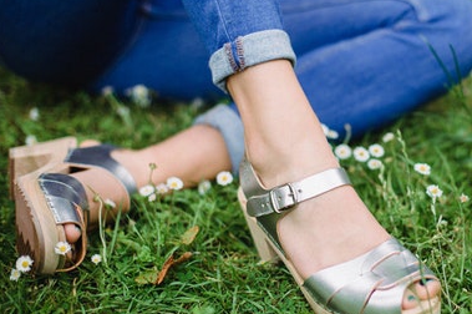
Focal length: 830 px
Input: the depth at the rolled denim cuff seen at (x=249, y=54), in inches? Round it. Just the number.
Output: 31
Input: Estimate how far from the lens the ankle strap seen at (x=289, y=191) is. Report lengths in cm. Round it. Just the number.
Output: 81
